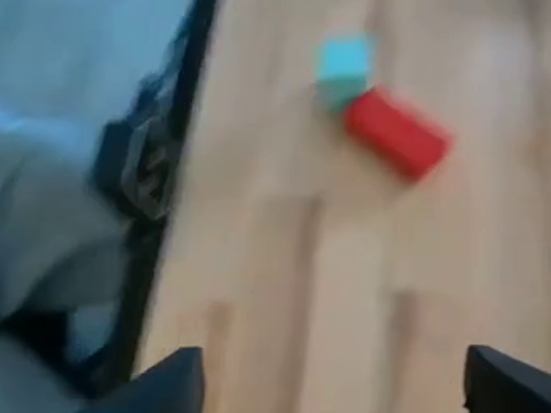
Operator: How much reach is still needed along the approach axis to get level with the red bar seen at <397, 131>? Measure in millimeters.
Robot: Approx. 218 millimeters.
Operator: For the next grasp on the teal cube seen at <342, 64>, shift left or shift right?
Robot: Right.
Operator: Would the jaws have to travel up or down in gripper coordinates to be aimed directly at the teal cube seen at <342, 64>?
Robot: Up.
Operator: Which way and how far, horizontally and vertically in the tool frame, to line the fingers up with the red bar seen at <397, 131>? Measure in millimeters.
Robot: Right by 51 millimeters and up by 30 millimeters.
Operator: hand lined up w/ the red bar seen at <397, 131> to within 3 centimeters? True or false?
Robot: False.
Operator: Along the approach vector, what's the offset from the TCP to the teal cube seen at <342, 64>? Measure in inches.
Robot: Approx. 9.3 inches.
